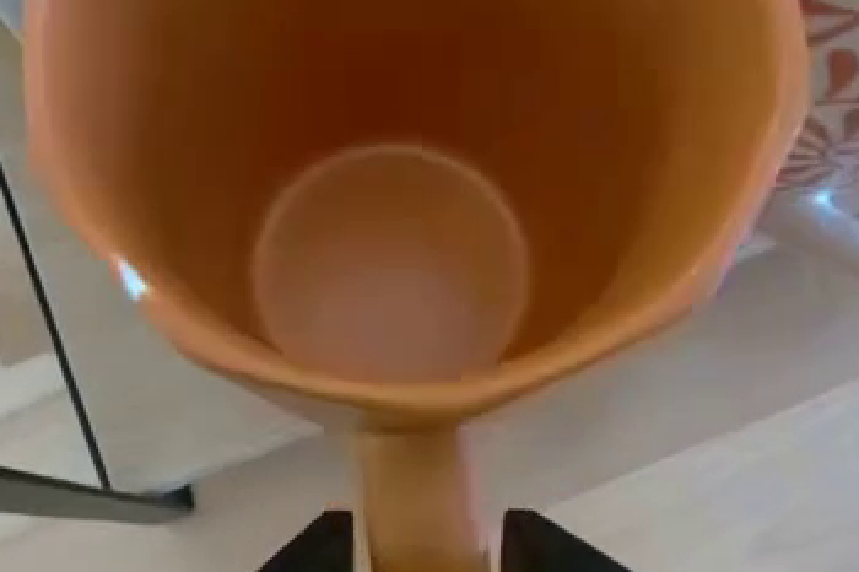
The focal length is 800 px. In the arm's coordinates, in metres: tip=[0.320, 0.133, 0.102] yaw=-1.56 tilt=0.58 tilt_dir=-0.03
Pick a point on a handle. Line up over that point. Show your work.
Handle: pixel (423, 531)
Where the gripper would land: (424, 538)
Error right in the picture ≈ -0.001 m
Error up in the picture ≈ 0.000 m
Picture right, in the arm's axes = (cos(yaw), sin(yaw)) = (cos(-1.56), sin(-1.56)) = (0.011, -1.000)
Picture up, in the arm's axes = (-sin(yaw), cos(yaw)) = (1.000, 0.011)
Move = error right × picture right + error up × picture up = -0.001 × (0.011, -1.000) + 0.000 × (1.000, 0.011) = (0.000, 0.001) m
Goal = tip + move = (0.320, 0.133) + (0.000, 0.001) = (0.320, 0.134) m
Length of the move = √(0.000² + 0.001²) = 0.001 m
Lined up before moving (within 0.02 m)? 0.001 < 0.02, so yes
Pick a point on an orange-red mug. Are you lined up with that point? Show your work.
Orange-red mug: pixel (406, 160)
Where the gripper would land: (424, 538)
Error right in the picture ≈ -0.001 m
Error up in the picture ≈ 0.058 m
Picture right, in the arm's axes = (cos(yaw), sin(yaw)) = (cos(-1.56), sin(-1.56)) = (0.011, -1.000)
Picture up, in the arm's axes = (-sin(yaw), cos(yaw)) = (1.000, 0.011)
Move = error right × picture right + error up × picture up = -0.001 × (0.011, -1.000) + 0.058 × (1.000, 0.011) = (0.058, 0.002) m
Goal = tip + move = (0.320, 0.133) + (0.058, 0.002) = (0.378, 0.135) m
Length of the move = √(0.058² + 0.002²) = 0.058 m
Lined up (within 0.02 m)? 0.058 ≥ 0.02, so no
